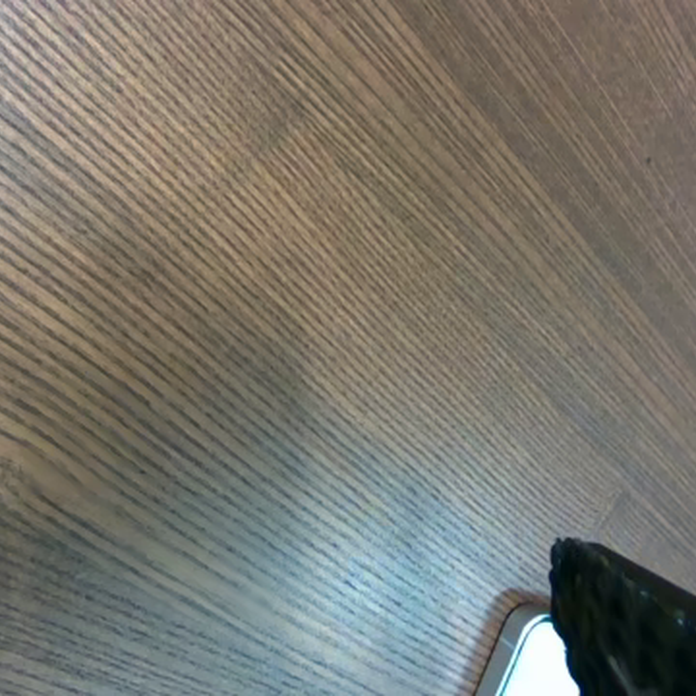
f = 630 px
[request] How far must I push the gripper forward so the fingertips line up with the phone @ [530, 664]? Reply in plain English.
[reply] 5.7cm.
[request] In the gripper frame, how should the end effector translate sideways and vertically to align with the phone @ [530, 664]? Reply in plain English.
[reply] You'd move 7.9cm to the right and 9.7cm down.
